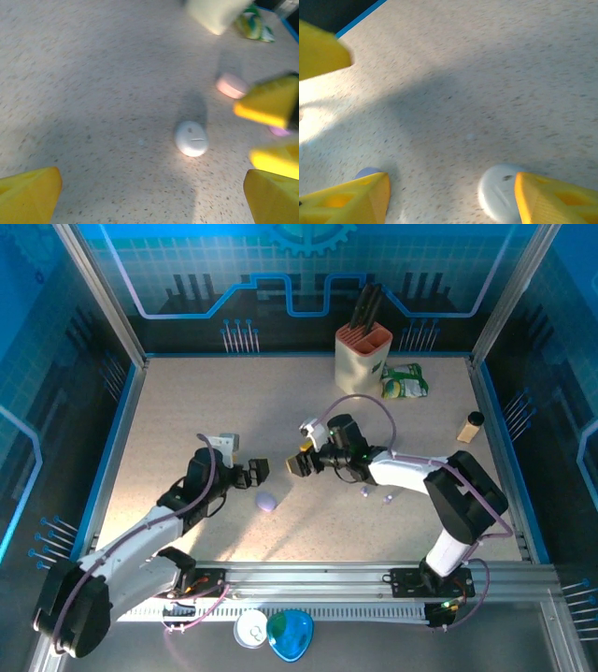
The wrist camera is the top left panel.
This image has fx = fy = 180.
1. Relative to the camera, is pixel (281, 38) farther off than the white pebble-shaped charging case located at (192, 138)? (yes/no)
yes
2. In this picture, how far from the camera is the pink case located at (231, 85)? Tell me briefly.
Depth: 321 millimeters.
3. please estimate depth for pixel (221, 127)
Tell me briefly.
That's 296 millimeters.
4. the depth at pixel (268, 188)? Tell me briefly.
73 millimeters or so.
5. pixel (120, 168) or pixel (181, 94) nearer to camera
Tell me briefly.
It looks like pixel (120, 168) is nearer.
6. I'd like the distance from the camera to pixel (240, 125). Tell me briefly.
Its depth is about 316 millimeters.
